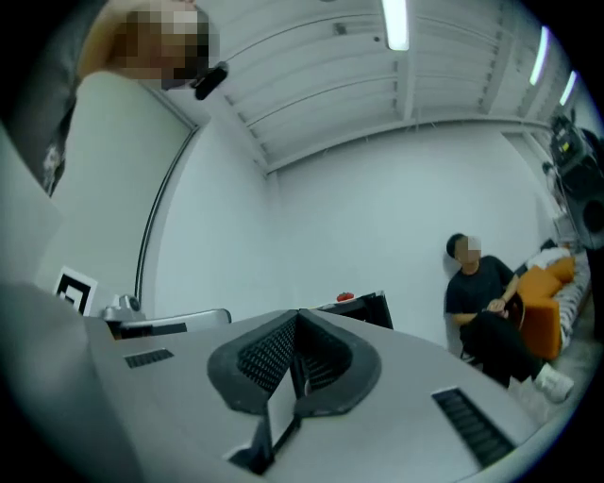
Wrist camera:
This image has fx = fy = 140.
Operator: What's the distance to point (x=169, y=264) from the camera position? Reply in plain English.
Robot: Point (x=169, y=264) sits 48.3 centimeters from the camera.
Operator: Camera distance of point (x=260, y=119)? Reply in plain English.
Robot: The distance from the camera to point (x=260, y=119) is 129.2 centimeters.
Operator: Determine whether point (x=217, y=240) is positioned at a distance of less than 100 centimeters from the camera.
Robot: Yes
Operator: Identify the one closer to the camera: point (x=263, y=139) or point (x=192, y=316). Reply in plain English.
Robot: Between point (x=263, y=139) and point (x=192, y=316), the one that comes first in depth is point (x=192, y=316).
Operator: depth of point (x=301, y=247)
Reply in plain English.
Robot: Point (x=301, y=247) sits 144.2 centimeters from the camera.
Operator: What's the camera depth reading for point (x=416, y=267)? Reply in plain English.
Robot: Point (x=416, y=267) is at a depth of 101.6 centimeters.
